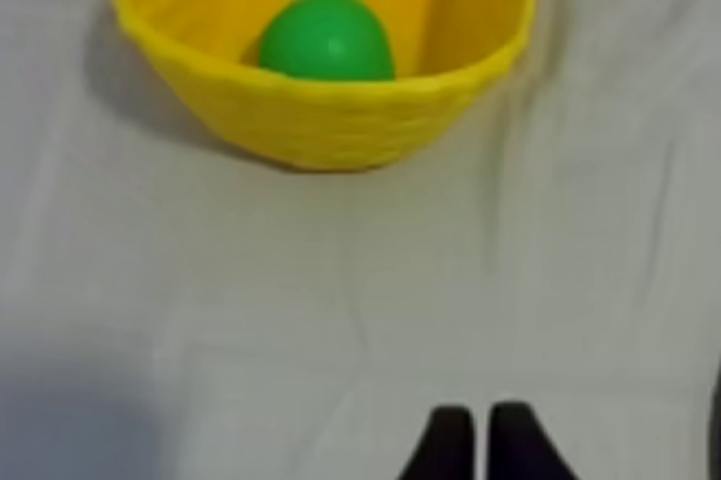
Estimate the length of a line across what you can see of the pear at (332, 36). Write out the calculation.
Physical size ~ 6.7 cm
Edge pixels: (259, 36), (386, 36)
Size in pixels = 386 - 259 = 127 px
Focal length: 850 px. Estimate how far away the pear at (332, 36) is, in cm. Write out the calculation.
Distance = focal length * physical size / size in pixels = 850 * 6.7 / 127 = 44.8 cm
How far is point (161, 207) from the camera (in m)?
0.441
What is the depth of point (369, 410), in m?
0.427
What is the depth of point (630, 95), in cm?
50.6
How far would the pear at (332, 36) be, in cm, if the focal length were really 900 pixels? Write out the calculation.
Distance = focal length * physical size / size in pixels = 900 * 6.7 / 127 = 47.5 cm
